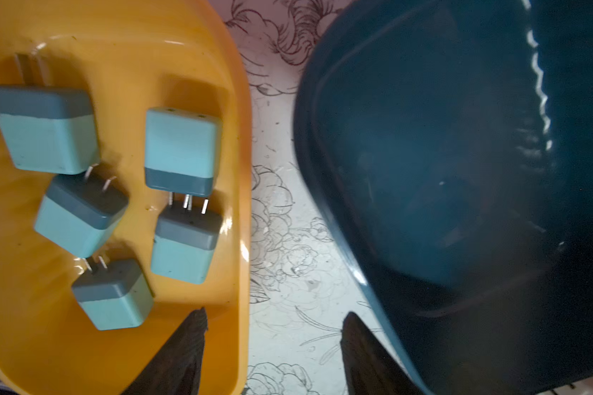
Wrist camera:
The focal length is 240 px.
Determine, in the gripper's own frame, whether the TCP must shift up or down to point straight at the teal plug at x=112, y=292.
down

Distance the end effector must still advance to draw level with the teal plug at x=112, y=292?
6.4 centimeters

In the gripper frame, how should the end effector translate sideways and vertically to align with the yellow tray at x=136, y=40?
left: 8.5 centimeters and up: 9.8 centimeters

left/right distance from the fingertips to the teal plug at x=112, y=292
left: 12.2 centimeters

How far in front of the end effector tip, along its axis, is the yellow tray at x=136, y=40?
10.4 centimeters

